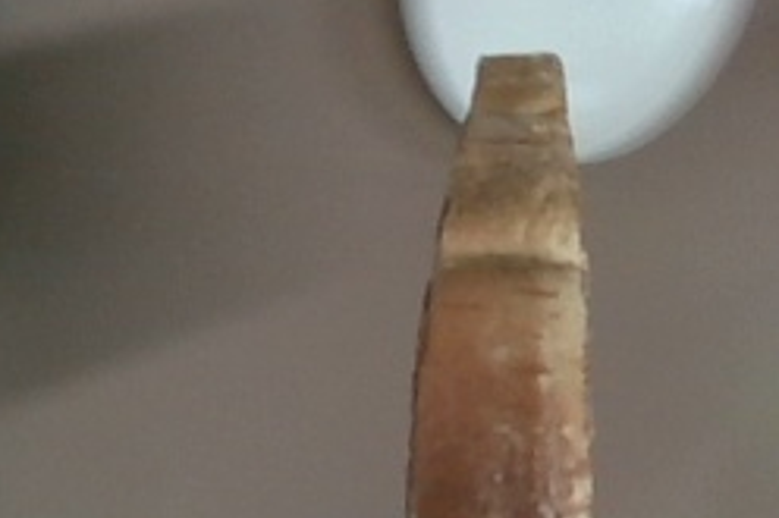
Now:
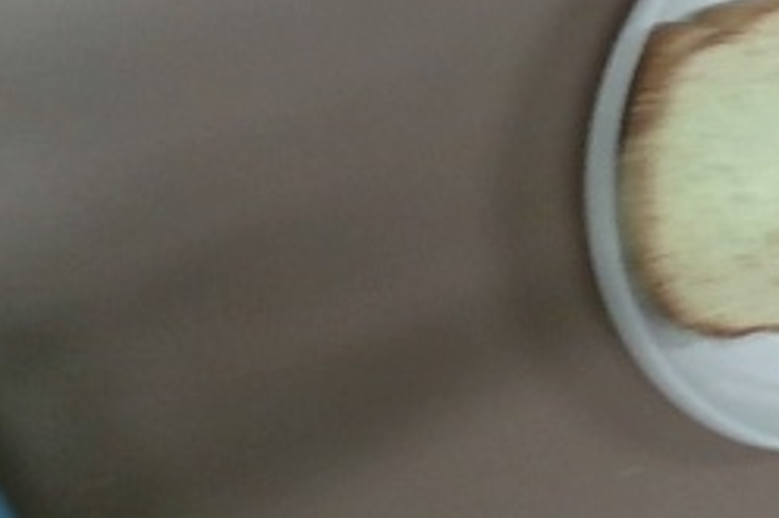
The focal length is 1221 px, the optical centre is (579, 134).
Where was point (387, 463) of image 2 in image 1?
[204, 108]
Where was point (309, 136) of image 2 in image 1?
out of view
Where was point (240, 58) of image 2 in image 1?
out of view
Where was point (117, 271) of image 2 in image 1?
out of view
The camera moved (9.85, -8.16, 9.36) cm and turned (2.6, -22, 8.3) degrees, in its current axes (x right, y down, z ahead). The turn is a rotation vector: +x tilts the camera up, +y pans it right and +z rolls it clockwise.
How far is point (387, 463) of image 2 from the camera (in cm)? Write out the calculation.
In image 1: (204, 108)
Lens distortion: small
With the camera's turn undone = (204, 108) rotated by (-2.6, 22, -8.3) degrees = (687, 183)
Parallax in x = 687 - 387 = 300 px
Pixels from centre = 687 - 579 = 108 px
Depth = (focal length * move right - pixels from centre * move ahead) / parallax = (1221 * 9.85 - 108 * 9.36) / 300 = (12026.85 - 1010.88) / 300 = 11015.97 / 300 = 36.7 cm
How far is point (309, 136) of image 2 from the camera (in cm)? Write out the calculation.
In image 1: out of view, so can't triangulate
Depth by eye ≈ 34.4 cm
